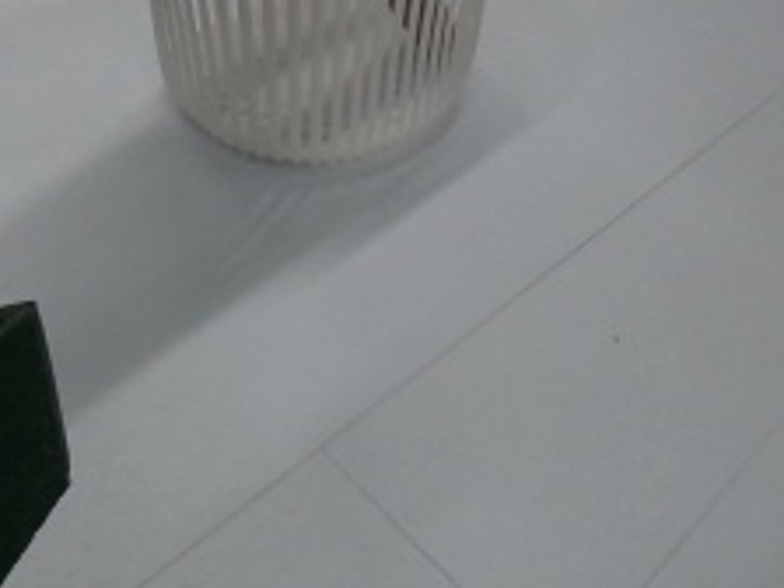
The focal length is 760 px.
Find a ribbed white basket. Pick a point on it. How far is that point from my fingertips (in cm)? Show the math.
Where the fingertips would meet: at (425, 366), depth ≈ 10.8 cm
Ribbed white basket: at (316, 64), depth ≈ 24.4 cm
Ahead = object depth − fingertip depth = 24.4 − 10.8 = 13.6 cm
Right of the fingertips ≈ -2.9 cm
Down from the fingertips ≈ -10.3 cm
Total distance = √(ahead² + right² + down²) = √(13.6² + (-2.9)² + (-10.3)²) = 17.3 cm
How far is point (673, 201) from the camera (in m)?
0.302
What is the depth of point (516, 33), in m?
0.348
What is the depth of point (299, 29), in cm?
23.3
